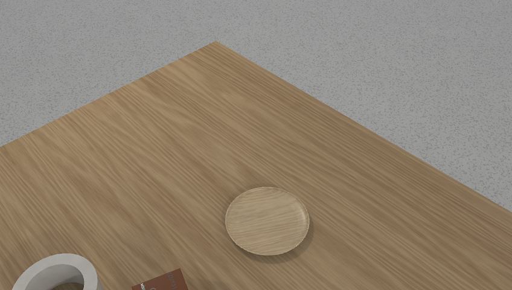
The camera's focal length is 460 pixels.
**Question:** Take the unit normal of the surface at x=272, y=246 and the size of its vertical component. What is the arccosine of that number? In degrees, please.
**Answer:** 3°.

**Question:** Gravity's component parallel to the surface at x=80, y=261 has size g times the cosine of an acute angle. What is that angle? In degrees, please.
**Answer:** 90°.

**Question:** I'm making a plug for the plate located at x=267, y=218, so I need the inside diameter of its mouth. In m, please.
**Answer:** 0.130 metres.

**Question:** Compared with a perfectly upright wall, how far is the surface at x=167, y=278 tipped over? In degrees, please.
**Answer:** 90°.

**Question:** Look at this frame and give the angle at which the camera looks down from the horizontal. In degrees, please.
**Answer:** 44°.

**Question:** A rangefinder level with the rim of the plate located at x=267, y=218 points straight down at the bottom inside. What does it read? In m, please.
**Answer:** 0.008 metres.

